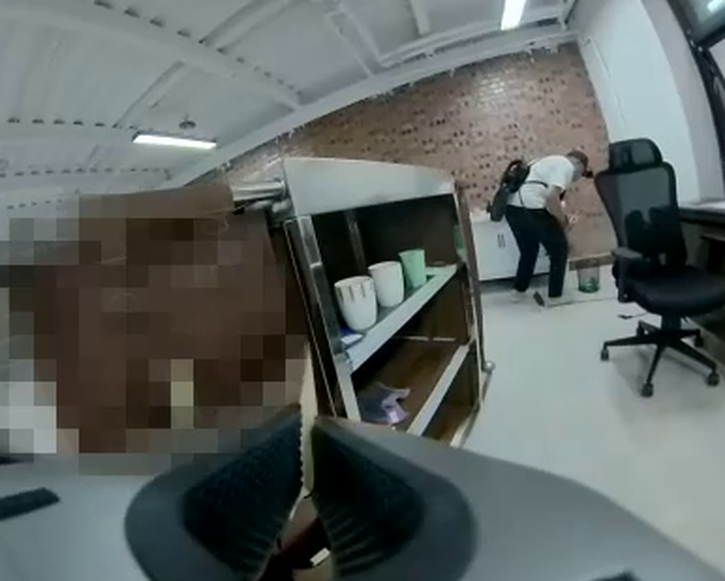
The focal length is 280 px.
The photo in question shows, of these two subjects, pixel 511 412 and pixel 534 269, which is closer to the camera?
pixel 511 412

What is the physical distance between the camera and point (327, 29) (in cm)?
204.0

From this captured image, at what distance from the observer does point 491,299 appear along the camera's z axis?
8.144ft

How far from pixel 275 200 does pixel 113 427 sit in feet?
0.988

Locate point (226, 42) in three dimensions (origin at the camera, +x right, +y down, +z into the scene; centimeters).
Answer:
(-108.5, -216.0, 174.7)

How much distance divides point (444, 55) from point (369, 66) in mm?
827

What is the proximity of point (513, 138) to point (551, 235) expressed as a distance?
4.235 feet

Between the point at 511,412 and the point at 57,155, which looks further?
the point at 57,155

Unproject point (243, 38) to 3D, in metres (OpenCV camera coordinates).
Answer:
(-0.957, -2.234, 1.812)

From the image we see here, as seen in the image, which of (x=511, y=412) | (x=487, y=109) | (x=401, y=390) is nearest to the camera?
(x=401, y=390)

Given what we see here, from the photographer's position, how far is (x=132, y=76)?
1.644 metres

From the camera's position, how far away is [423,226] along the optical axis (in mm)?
979

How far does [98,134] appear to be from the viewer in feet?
6.896

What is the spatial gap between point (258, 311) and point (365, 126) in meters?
3.463

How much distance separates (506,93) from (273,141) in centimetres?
302.6

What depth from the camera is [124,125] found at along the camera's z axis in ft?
7.563

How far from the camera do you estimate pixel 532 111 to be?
2462 mm

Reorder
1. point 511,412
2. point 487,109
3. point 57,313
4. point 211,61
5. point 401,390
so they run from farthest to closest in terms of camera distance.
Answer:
point 487,109
point 211,61
point 511,412
point 401,390
point 57,313

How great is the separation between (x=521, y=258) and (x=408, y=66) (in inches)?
92.40

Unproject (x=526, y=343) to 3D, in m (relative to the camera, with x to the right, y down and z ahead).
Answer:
(1.035, 0.331, 1.707)

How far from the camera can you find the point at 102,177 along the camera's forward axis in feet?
10.564

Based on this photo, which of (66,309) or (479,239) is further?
(479,239)

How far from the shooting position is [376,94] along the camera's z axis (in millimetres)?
2966
